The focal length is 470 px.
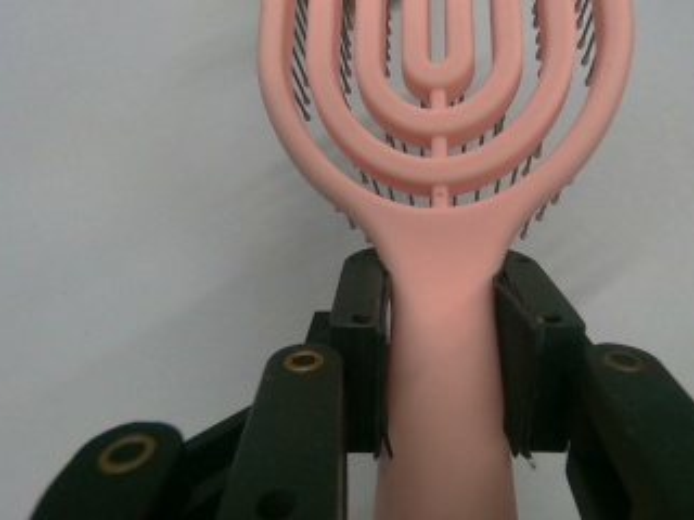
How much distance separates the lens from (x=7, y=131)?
8.03 inches

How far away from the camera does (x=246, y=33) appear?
0.22 metres

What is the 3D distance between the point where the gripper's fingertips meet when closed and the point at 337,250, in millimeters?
64

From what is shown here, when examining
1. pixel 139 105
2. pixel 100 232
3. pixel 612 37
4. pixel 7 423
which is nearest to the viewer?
pixel 612 37

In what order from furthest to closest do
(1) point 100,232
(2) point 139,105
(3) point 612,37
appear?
(2) point 139,105
(1) point 100,232
(3) point 612,37

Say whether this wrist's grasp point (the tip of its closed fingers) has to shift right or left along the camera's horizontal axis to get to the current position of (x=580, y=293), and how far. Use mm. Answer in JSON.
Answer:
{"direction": "right", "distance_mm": 62}

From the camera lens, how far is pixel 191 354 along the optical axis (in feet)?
0.52

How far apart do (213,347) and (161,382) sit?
0.02 metres

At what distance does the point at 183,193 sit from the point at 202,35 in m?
0.09

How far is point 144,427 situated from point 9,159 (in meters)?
0.18

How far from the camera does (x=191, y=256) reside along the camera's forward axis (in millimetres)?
173

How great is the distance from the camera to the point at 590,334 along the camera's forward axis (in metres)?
0.15

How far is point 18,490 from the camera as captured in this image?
14.3cm

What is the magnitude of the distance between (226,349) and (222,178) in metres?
0.07

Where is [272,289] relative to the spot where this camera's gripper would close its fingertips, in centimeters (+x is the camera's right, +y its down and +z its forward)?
(-4.5, 0.3, 5.3)

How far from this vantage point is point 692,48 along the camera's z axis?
0.675 feet

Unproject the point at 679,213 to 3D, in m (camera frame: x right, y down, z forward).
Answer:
(0.127, -0.018, 0.169)

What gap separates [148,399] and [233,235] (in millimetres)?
61

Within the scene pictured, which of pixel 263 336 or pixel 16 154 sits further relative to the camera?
pixel 16 154

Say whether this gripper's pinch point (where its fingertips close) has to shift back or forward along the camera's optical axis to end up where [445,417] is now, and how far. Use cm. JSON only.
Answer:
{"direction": "back", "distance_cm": 3.8}

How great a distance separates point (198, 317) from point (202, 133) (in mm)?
80

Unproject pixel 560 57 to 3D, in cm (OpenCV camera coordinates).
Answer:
(4.5, -4.3, 9.6)

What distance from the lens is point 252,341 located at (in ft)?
0.52

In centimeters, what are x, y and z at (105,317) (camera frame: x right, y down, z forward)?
(-8.1, 1.9, 16.5)

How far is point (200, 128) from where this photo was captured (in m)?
0.20

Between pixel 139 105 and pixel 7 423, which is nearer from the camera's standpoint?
pixel 7 423

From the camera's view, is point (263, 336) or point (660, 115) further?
point (660, 115)
